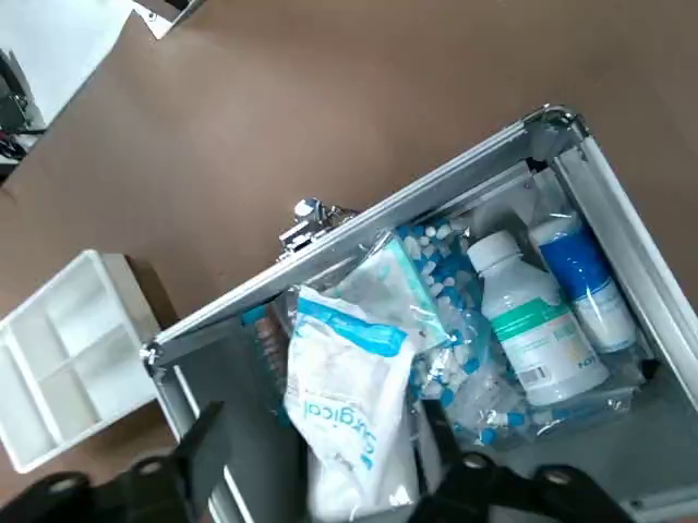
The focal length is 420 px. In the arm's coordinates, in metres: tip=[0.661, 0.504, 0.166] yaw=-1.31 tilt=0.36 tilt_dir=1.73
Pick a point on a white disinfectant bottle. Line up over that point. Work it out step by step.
White disinfectant bottle: at (556, 364)
Spot straight below the gripper: (385, 353)
Error right in the image ≈ 0.087 m
Error up in the image ≈ -0.005 m
Image right, in the arm's axes = (cos(yaw), sin(yaw)) = (cos(-1.31), sin(-1.31)) = (0.258, -0.966)
Image up, in the arm's axes = (-sin(yaw), cos(yaw)) = (0.966, 0.258)
Move = error right × image right + error up × image up = 0.087 × (0.258, -0.966) + (-0.005) × (0.966, 0.258) = (0.018, -0.085) m
New position = tip + move = (0.661, 0.504) + (0.018, -0.085) = (0.679, 0.419) m
Distance to move = √(0.018² + (-0.085)²) = 0.087 m
Lined up before the move (within 0.02 m)? 0.087 ≥ 0.02, so no
